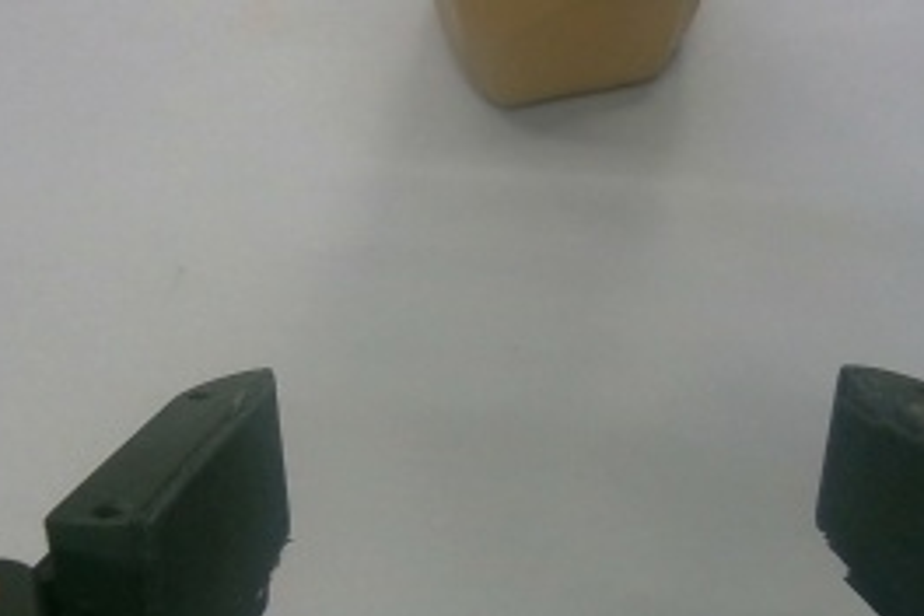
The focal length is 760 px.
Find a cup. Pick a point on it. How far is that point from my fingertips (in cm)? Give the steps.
Where the fingertips would meet: pixel (558, 478), depth ≈ 11.2 cm
Cup: pixel (565, 47), depth ≈ 18.3 cm
Ahead = object depth - fingertip depth = 18.3 - 11.2 = 7.1 cm
Right of the fingertips ≈ 0.7 cm
Down from the fingertips ≈ -9.9 cm
Total distance = √(ahead² + right² + down²) = √(7.1² + 0.7² + (-9.9)²) = 12.2 cm
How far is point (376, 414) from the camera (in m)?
0.172
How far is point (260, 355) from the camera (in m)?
0.181
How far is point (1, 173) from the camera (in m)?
0.213
